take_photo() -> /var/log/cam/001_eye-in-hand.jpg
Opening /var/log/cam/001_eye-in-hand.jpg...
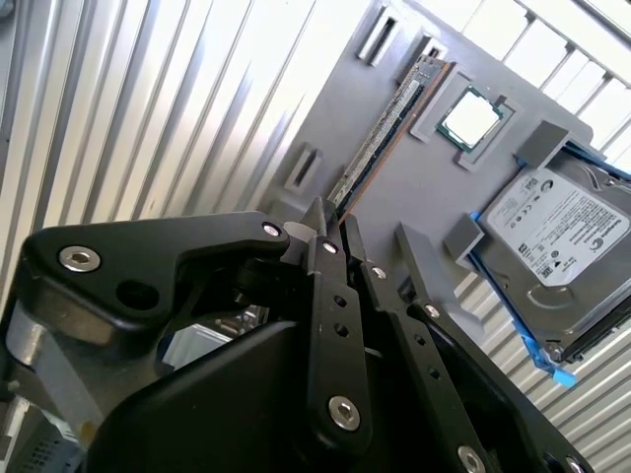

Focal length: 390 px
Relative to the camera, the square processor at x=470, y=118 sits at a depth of 294 mm.
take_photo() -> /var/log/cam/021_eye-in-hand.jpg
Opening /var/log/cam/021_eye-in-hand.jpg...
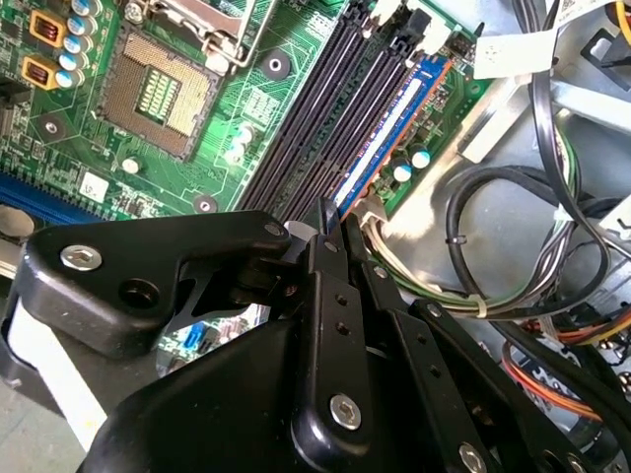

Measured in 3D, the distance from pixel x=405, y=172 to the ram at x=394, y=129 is 23 mm.
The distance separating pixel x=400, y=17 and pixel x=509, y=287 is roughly 159 mm.
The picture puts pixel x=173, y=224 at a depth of 91 mm.
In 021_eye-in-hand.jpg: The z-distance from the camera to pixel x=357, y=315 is 89 mm.
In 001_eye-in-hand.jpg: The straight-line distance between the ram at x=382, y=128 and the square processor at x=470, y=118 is 183 mm.
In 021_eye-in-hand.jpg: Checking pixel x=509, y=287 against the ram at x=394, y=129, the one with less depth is the ram at x=394, y=129.
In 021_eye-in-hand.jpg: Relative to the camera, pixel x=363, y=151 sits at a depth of 167 mm.
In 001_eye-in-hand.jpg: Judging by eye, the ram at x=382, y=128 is 145 mm from the camera.
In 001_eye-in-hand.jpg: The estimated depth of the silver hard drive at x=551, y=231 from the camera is 262 mm.
